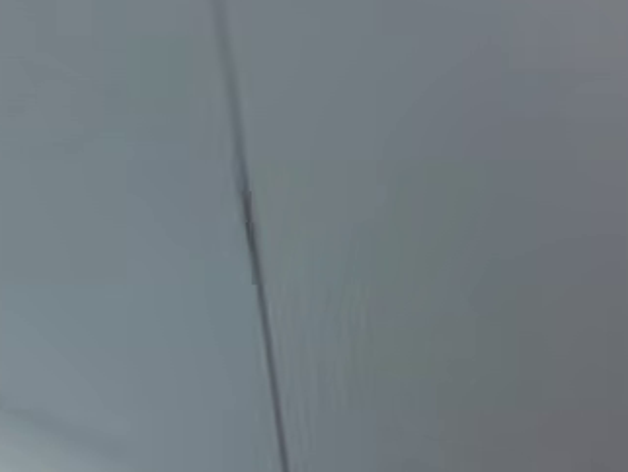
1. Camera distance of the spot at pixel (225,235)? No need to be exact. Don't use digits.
Fifty-seven centimetres.
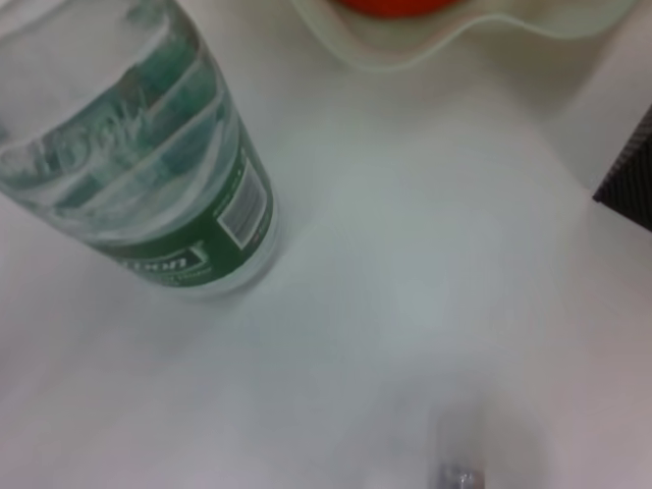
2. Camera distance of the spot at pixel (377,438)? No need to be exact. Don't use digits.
Twenty-two centimetres.
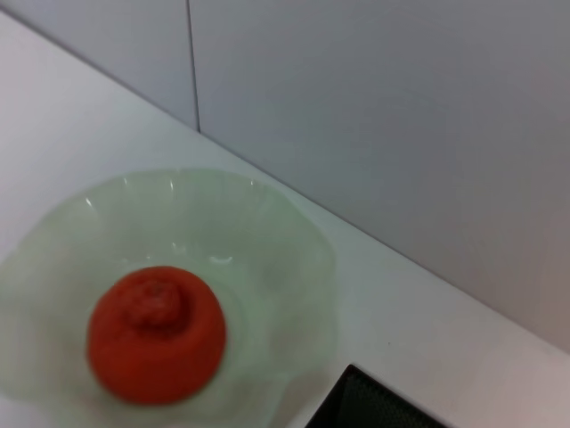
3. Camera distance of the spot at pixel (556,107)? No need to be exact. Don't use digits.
Twenty-nine centimetres.
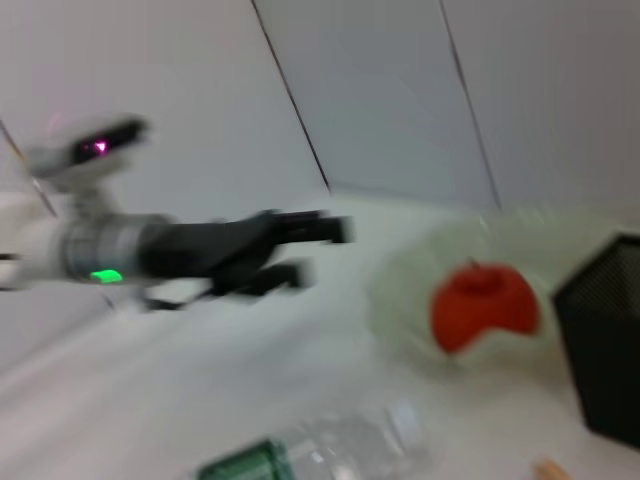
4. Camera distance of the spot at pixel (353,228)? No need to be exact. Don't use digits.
Eighty-five centimetres.
